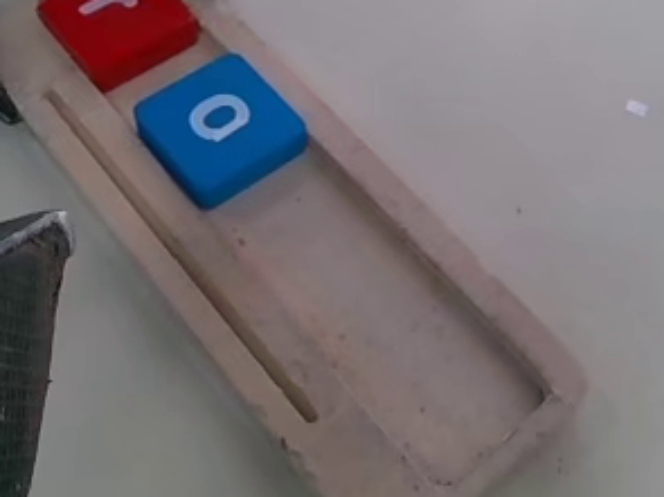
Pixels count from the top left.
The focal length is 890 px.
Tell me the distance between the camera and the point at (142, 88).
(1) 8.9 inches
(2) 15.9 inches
1

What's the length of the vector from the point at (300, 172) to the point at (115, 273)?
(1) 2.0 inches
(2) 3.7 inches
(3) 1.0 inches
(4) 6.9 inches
1

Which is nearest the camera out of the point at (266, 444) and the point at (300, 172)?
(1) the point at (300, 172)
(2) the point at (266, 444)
2

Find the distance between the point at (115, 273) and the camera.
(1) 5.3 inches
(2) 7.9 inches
2

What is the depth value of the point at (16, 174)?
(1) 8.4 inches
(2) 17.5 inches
1

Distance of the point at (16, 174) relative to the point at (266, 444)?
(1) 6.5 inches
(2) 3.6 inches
2

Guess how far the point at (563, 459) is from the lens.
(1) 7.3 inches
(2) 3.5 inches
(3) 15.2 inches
1

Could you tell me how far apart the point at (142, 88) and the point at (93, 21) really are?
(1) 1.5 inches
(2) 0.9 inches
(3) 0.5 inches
2

